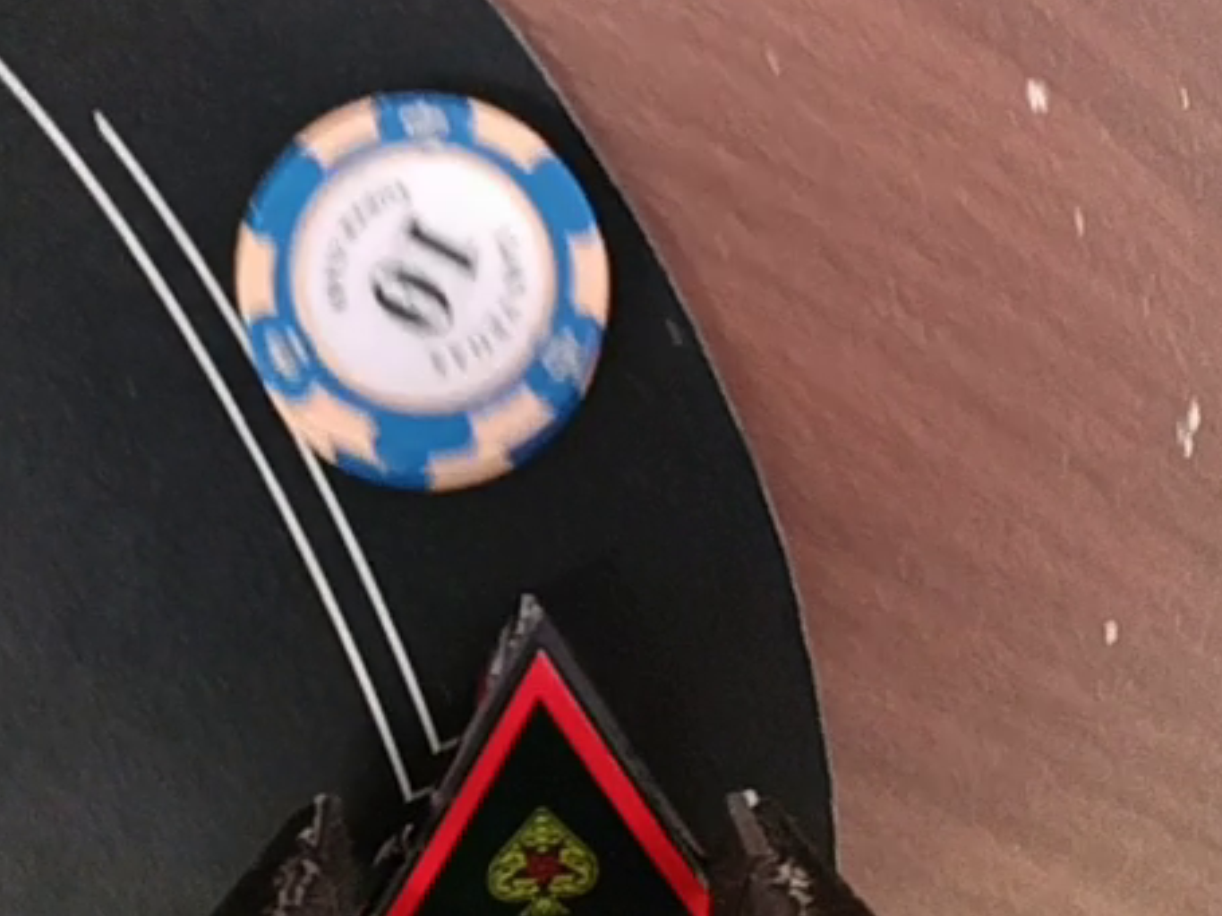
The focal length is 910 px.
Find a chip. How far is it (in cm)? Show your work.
Pixel: (423, 275)
Edge pixels: (335, 112), (512, 465)
Span in the image = sqrt((512 - 335)^2 + (465 - 112)^2) = 395 px
Actual span ≈ 4.4 cm
Distance = focal length * actual span / span in the image = 910 * 4.4 / 395 = 10.1 cm
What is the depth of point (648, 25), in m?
0.112
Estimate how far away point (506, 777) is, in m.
0.091
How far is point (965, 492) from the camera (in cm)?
11.4
